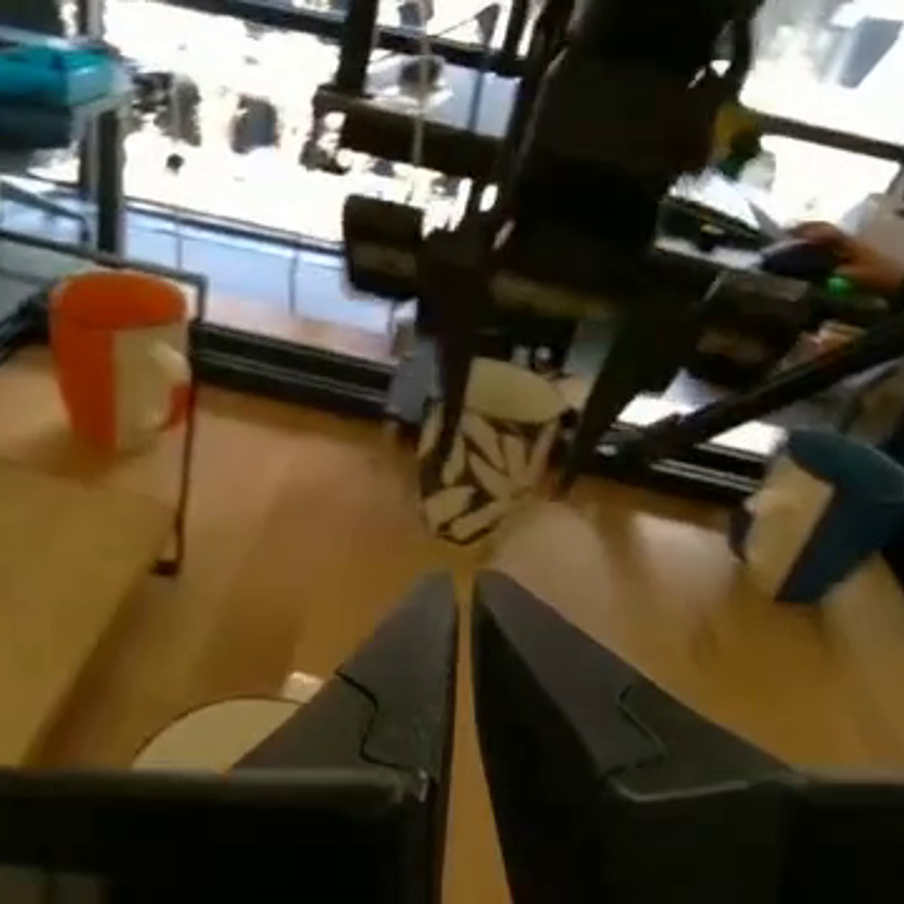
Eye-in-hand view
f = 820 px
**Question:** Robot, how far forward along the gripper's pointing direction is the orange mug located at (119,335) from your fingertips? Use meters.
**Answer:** About 0.394 m, forward only.

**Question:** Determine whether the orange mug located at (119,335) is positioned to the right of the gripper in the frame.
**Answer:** No.

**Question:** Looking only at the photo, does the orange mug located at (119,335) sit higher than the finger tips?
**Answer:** Yes.

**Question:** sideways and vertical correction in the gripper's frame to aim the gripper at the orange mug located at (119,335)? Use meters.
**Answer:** The gripper should go 0.172 m to the left and 0.042 m down.

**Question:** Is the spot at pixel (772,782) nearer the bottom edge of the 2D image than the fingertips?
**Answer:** Yes.

